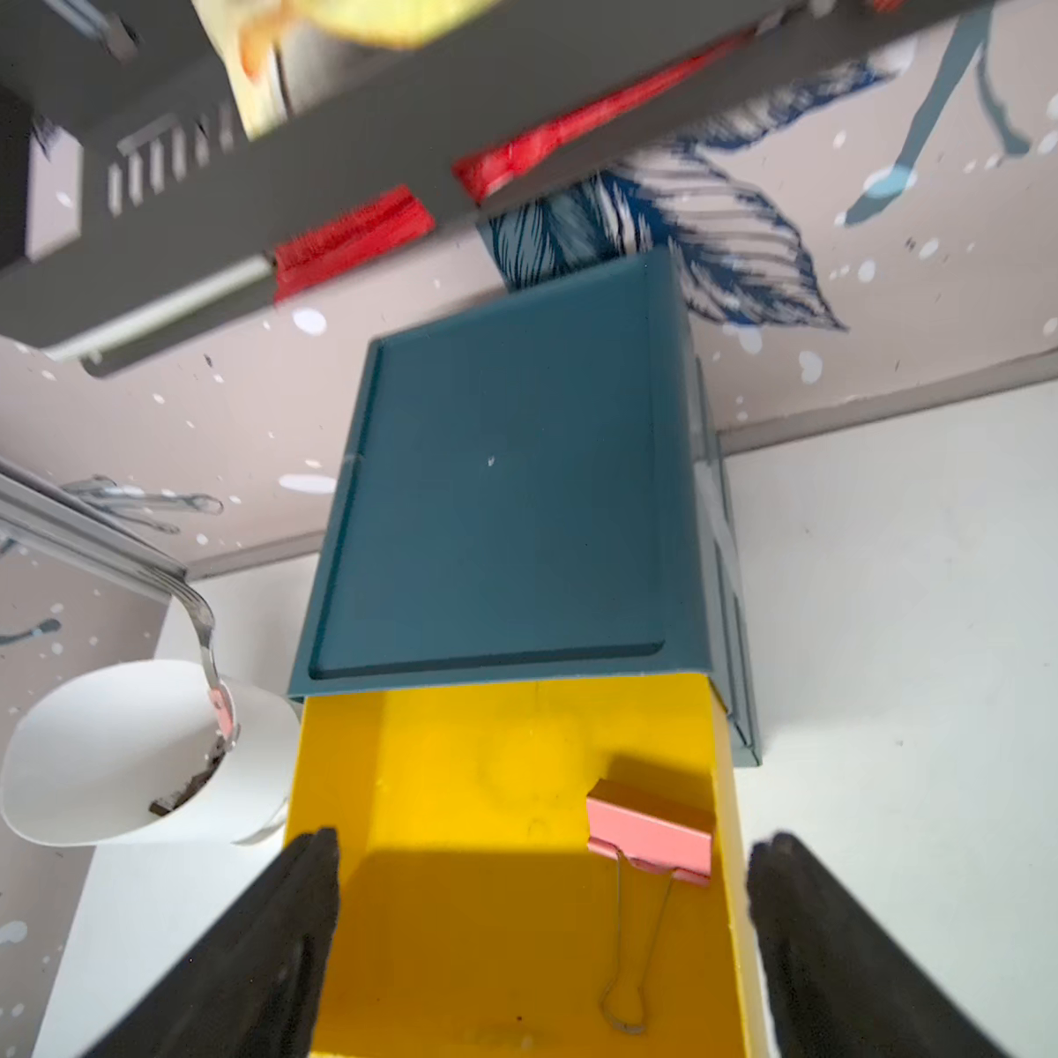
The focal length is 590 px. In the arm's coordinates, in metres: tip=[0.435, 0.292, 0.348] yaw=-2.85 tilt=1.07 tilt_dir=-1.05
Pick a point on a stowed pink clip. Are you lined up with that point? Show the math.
Stowed pink clip: at (650, 832)
Going straight down, the gripper lands at: (707, 902)
Error right in the picture ~ -0.017 m
Error up in the picture ~ 0.022 m
Picture right, in the arm's axes = (cos(yaw), sin(yaw)) = (cos(-2.85), sin(-2.85)) = (-0.958, -0.287)
Picture up, in the arm's axes = (-sin(yaw), cos(yaw)) = (0.287, -0.958)
Move = error right * picture right + error up * picture up = -0.017 * (-0.958, -0.287) + 0.022 * (0.287, -0.958) = (0.023, -0.016) m
New position = tip + move = (0.435, 0.292) + (0.023, -0.016) = (0.458, 0.276) m
Distance to move = sqrt(0.023**2 + (-0.016)**2) = 0.028 m
Lined up (within 0.02 m)? 0.028 >= 0.02, so no
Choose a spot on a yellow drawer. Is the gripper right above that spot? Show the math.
Yellow drawer: at (469, 760)
Going straight down, the gripper lands at: (707, 902)
Error right in the picture ~ -0.106 m
Error up in the picture ~ 0.056 m
Picture right, in the arm's axes = (cos(yaw), sin(yaw)) = (cos(-2.85), sin(-2.85)) = (-0.958, -0.287)
Picture up, in the arm's axes = (-sin(yaw), cos(yaw)) = (0.287, -0.958)
Move = error right * picture right + error up * picture up = -0.106 * (-0.958, -0.287) + 0.056 * (0.287, -0.958) = (0.118, -0.023) m
New position = tip + move = (0.435, 0.292) + (0.118, -0.023) = (0.553, 0.269) m
Distance to move = sqrt(0.118**2 + (-0.023)**2) = 0.120 m
Lined up (within 0.02 m)? 0.120 >= 0.02, so no
